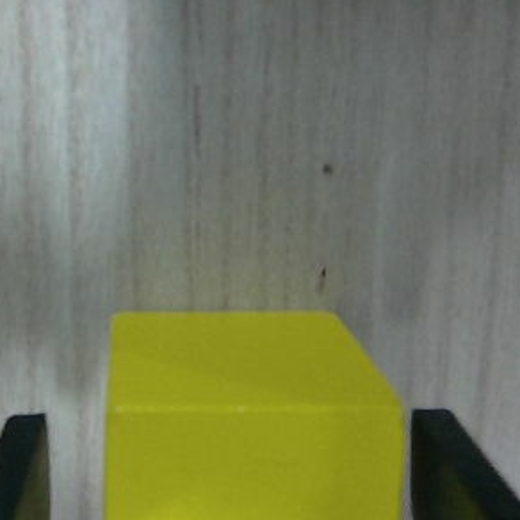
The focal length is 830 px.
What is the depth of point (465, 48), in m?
0.177
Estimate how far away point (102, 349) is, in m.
0.181
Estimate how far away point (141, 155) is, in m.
0.177
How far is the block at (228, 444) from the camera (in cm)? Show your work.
True span ≈ 4.8 cm
Edge pixels: (107, 444), (403, 444)
Span in pixels = 403 − 107 = 296 px
Distance = focal length × true span / span in pixels = 830 × 4.8 / 296 = 13.5 cm
